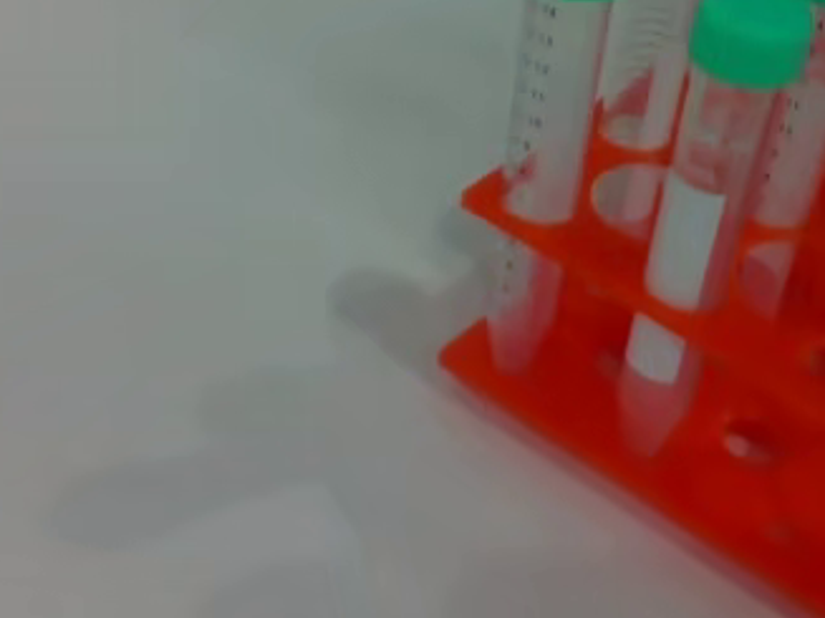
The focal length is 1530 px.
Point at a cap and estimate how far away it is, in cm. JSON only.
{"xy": [753, 23], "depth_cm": 26.1}
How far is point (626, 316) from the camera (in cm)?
35.4
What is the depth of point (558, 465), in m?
0.331
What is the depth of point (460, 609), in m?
0.297
